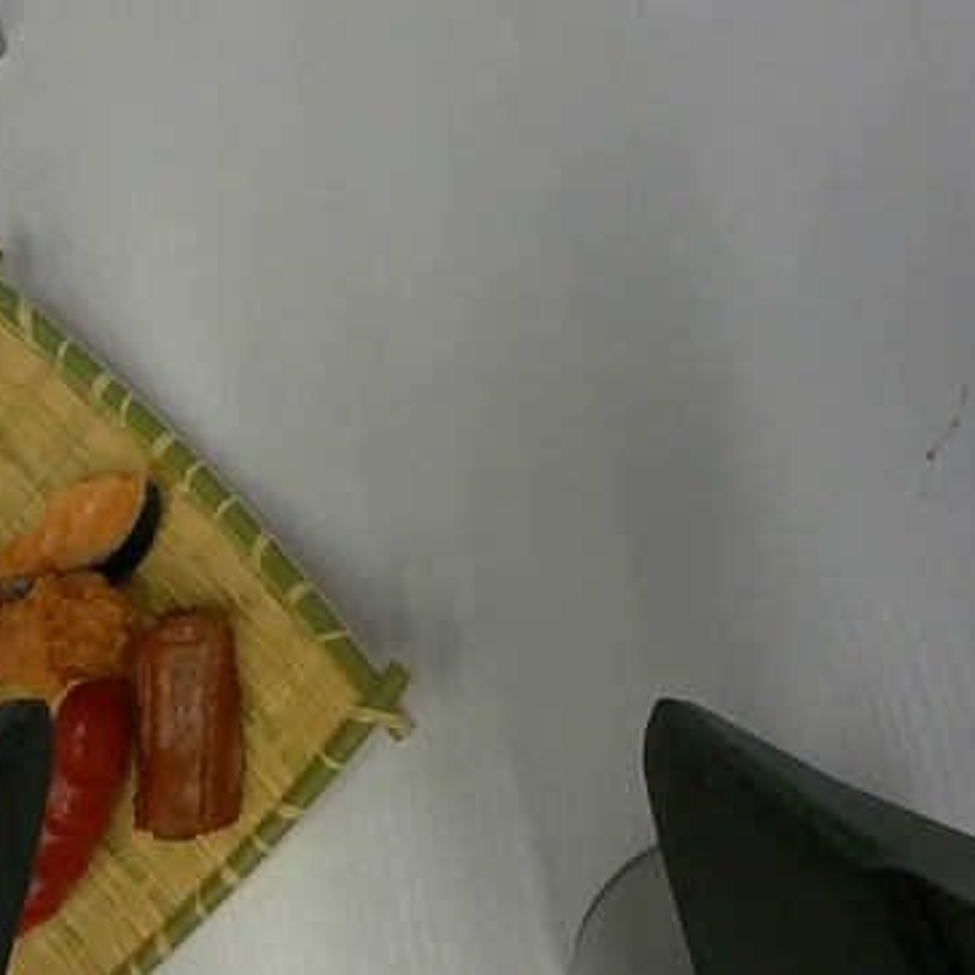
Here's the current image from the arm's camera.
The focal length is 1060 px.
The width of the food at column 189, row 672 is 3.1 cm.
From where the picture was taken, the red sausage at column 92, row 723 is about 33.4 cm away.
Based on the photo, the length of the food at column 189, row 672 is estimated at 7.1 cm.
